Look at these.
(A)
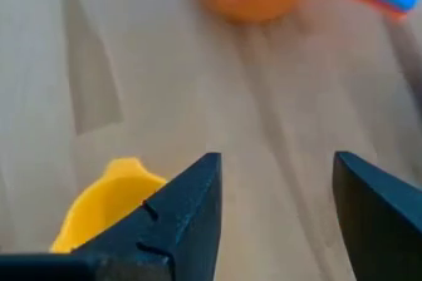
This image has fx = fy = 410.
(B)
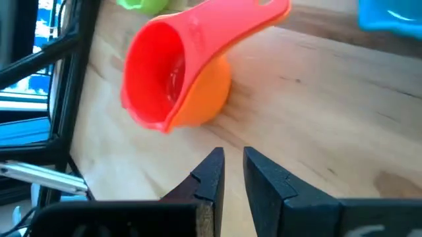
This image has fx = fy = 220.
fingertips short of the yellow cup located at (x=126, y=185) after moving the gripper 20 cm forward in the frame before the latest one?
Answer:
No.
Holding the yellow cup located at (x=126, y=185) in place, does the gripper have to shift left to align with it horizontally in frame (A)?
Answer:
Yes.
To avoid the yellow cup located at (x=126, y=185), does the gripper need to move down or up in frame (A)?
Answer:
Up.
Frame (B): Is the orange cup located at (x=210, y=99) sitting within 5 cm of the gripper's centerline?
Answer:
Yes.
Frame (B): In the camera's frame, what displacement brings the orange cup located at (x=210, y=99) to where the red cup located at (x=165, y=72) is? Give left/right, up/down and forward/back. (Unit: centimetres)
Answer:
Left by 4.2 cm, up by 2.8 cm and forward by 3.7 cm.
